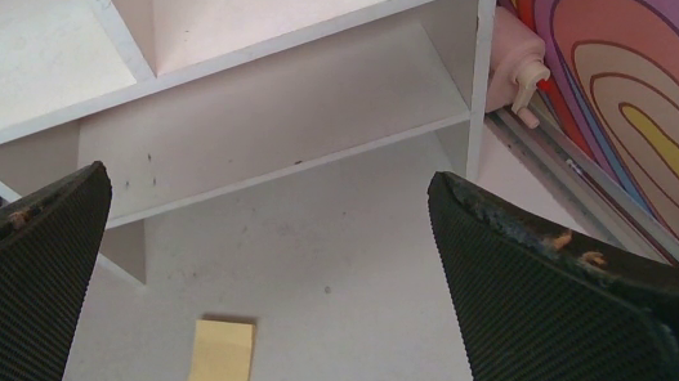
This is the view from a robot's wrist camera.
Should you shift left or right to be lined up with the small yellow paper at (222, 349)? left
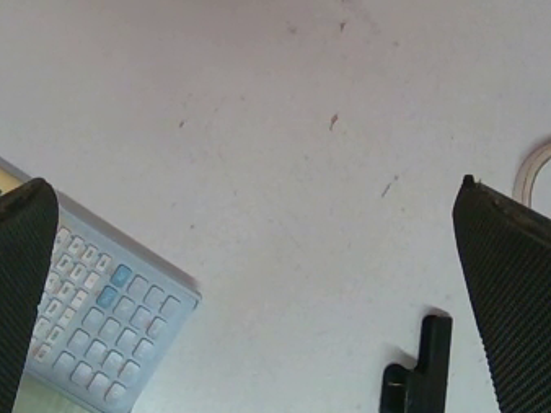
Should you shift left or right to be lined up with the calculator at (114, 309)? left
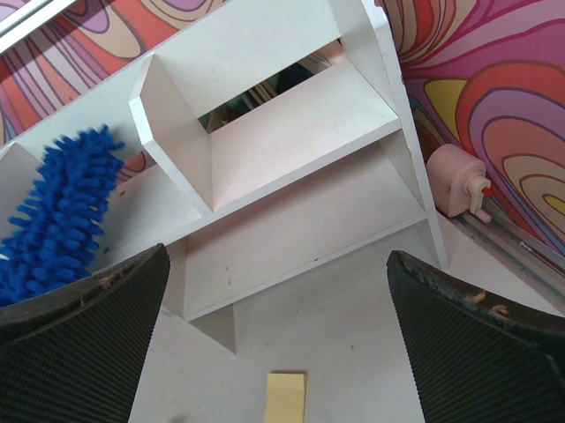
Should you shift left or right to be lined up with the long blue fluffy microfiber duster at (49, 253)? left
